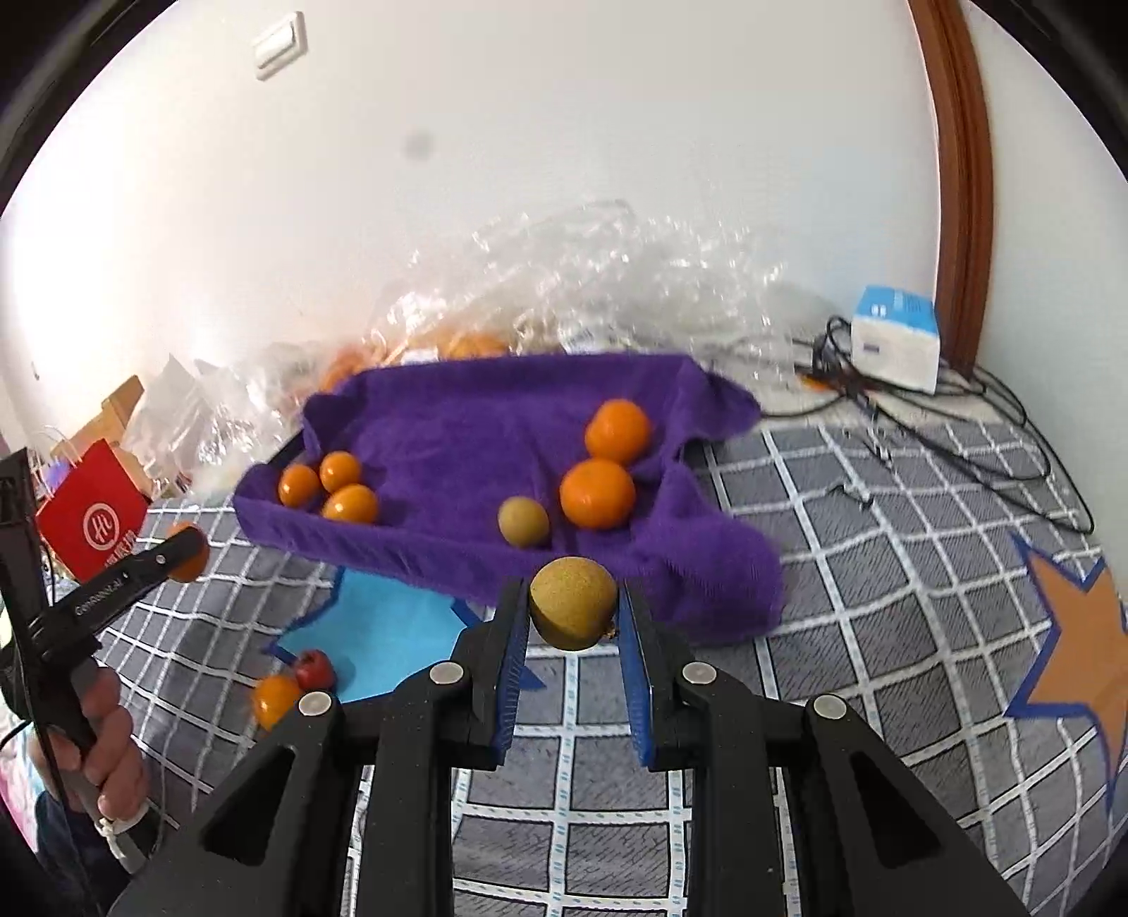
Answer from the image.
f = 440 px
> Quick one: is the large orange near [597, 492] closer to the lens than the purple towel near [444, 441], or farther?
closer
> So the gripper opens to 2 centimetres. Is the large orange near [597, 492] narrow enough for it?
nope
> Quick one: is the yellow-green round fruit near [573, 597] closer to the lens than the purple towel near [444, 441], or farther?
closer
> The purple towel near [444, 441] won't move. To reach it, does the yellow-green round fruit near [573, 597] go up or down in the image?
up
